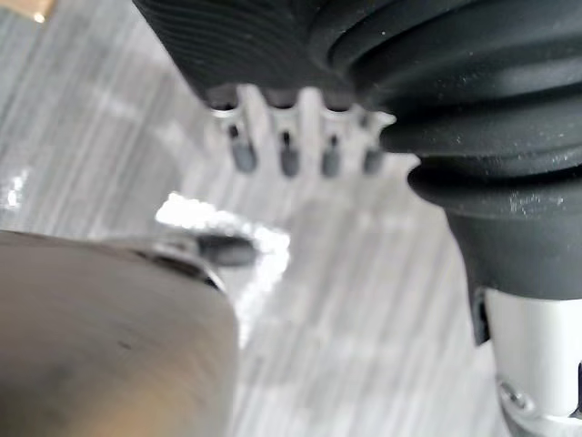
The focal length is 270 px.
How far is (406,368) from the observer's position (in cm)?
70.4

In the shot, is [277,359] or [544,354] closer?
[544,354]

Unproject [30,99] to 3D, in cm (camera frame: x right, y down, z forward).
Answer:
(-49.3, -23.5, 50.0)

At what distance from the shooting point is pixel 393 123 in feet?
0.23

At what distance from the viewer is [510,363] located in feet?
0.30

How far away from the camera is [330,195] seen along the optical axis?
0.63 meters

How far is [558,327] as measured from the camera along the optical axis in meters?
0.07

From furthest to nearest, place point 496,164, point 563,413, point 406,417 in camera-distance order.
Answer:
point 406,417 → point 563,413 → point 496,164

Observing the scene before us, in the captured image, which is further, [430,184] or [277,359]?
[277,359]

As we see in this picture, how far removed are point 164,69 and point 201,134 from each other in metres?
0.14

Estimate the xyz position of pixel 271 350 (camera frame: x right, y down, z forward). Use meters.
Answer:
(-0.065, 0.267, 0.613)

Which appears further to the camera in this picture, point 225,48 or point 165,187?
point 165,187

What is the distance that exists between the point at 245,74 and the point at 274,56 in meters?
0.01

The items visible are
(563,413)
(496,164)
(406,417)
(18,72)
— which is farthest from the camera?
(406,417)

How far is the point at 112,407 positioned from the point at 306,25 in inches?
5.87

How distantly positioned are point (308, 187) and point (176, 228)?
11.41 inches

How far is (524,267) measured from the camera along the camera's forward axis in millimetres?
70

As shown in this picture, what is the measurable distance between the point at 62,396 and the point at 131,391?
0.084ft

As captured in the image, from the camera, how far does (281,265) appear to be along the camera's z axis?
61.0cm

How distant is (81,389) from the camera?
106 mm

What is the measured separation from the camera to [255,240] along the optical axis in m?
0.59

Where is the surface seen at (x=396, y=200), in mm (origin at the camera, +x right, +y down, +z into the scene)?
(230, -67, 674)

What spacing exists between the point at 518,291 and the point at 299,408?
2.260 ft
